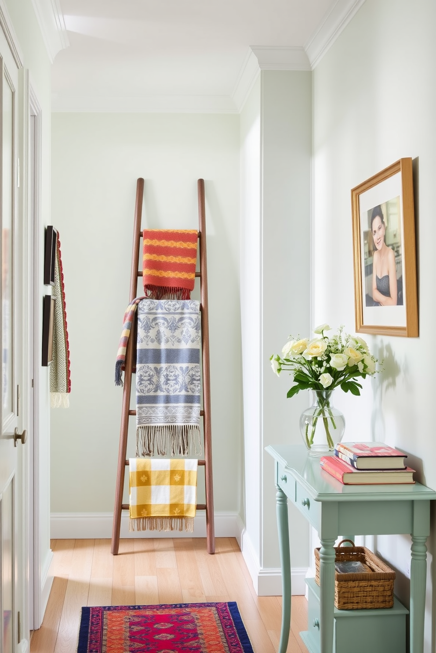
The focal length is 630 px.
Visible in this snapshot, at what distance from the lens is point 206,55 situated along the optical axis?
315 cm

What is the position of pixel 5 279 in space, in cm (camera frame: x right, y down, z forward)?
(-63, -14, 188)

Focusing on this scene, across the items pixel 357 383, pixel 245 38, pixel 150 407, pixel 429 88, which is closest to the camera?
pixel 429 88

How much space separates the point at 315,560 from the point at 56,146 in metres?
2.76

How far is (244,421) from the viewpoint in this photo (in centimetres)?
367

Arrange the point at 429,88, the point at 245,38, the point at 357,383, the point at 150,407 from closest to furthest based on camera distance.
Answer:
the point at 429,88
the point at 357,383
the point at 245,38
the point at 150,407

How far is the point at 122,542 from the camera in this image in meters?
3.75

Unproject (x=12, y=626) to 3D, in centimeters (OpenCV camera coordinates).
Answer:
(-64, 93, 196)

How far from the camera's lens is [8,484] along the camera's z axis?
6.24 feet

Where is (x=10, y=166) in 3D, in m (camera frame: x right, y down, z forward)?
(-0.64, -0.49, 1.96)

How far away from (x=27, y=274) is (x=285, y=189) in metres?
1.37

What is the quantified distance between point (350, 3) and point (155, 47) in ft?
3.32

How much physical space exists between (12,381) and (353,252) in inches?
52.0

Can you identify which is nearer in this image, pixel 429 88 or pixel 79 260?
pixel 429 88

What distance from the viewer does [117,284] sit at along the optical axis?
3.84 metres

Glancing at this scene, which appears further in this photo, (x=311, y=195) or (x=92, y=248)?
(x=92, y=248)

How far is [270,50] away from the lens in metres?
3.04

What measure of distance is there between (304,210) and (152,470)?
5.50 feet

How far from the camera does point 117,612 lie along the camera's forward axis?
2.82 m

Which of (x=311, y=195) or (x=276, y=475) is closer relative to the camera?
(x=276, y=475)

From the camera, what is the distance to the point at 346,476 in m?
1.88

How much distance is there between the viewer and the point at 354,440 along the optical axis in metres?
2.48

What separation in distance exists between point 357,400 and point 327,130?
124 cm
